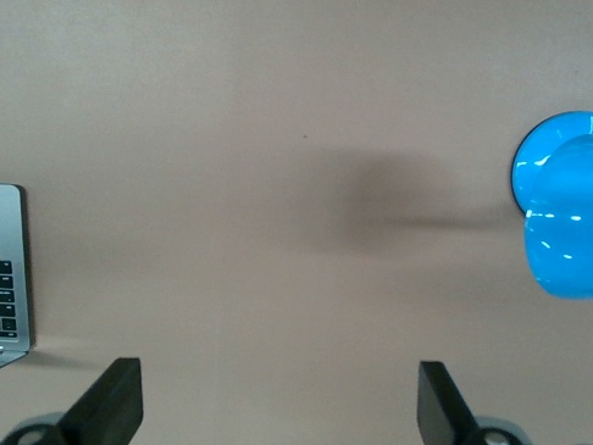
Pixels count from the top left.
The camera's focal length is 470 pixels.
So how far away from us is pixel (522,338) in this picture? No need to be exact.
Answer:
59 centimeters.
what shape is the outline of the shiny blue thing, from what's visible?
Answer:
rounded, with curved edges
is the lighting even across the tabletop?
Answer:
No, there's a soft dark shadow near the middle and the brightness varies a bit across the surface.
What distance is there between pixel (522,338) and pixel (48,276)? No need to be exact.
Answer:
59 centimeters.
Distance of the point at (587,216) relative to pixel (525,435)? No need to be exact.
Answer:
43 centimeters.
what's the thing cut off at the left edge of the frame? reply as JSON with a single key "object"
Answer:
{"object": "laptop"}
